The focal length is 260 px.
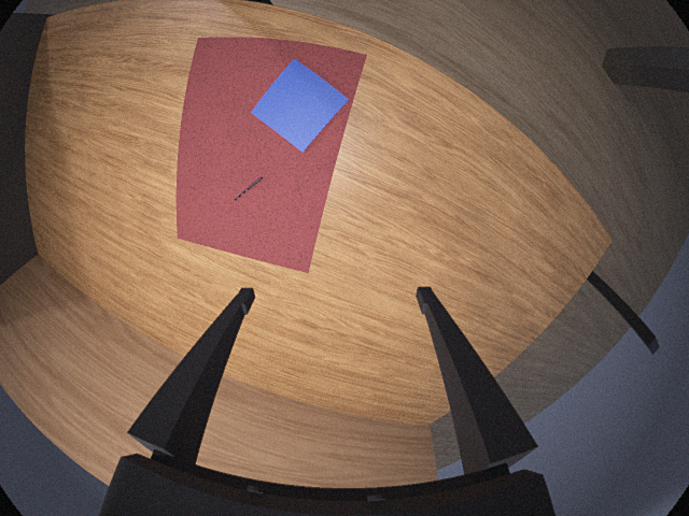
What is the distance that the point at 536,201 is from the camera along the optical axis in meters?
0.368

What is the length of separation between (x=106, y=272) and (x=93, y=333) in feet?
0.696

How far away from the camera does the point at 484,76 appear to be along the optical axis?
0.944 m

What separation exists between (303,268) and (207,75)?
371 mm

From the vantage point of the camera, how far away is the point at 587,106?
2.931 feet

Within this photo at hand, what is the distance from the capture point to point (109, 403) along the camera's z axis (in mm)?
378

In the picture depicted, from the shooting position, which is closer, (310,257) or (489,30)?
(310,257)

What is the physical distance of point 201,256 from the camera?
1.473 feet

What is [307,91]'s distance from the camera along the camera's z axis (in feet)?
1.002

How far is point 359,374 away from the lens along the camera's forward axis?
605 millimetres

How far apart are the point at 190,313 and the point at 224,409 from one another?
0.283 metres

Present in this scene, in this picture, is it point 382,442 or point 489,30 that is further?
point 489,30

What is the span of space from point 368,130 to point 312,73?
0.117 m

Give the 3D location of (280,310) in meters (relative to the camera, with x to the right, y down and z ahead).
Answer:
(-0.130, 0.106, 0.505)

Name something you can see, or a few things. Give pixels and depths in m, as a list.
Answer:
- tile (299,104): 0.315 m

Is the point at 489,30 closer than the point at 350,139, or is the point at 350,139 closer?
the point at 350,139

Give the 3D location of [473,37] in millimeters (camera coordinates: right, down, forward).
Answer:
(651, -1120, 839)

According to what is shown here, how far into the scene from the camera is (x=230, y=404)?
0.580 m
